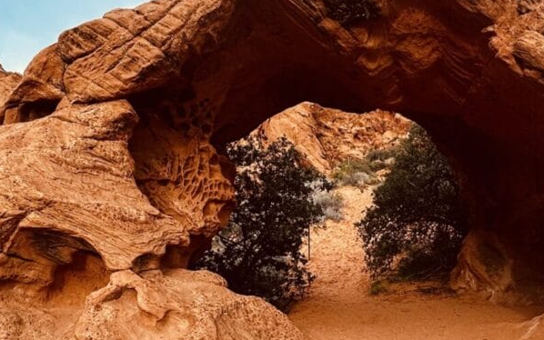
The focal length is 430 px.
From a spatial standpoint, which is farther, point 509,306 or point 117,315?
point 509,306

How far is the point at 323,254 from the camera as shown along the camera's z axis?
1700 cm

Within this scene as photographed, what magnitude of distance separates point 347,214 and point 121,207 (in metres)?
17.4

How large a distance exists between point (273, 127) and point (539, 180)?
918 inches

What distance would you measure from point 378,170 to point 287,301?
64.5 ft

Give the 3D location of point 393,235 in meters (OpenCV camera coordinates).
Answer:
(3.74, 2.02, 12.74)

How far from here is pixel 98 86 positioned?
6766mm

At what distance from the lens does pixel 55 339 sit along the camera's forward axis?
4.68 m

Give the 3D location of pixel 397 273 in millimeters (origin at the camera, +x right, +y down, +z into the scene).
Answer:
(3739, 3084, 12311)

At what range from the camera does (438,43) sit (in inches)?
277

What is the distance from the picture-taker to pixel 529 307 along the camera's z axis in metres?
7.86

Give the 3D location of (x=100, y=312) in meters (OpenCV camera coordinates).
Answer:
(-1.65, 1.43, 4.58)

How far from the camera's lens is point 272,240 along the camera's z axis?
1097 cm

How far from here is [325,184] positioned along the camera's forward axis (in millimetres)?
12857

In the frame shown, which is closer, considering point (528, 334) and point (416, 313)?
point (528, 334)

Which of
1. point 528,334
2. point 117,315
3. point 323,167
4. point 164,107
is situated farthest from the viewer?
point 323,167

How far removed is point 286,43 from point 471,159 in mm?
5133

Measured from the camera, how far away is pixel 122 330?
4.53 m

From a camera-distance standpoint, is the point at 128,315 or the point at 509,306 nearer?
the point at 128,315

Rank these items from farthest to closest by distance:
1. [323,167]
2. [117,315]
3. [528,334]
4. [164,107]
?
[323,167] → [164,107] → [528,334] → [117,315]

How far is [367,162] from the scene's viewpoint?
29.7m

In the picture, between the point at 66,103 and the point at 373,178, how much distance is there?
72.2ft

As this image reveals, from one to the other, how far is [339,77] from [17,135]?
196 inches
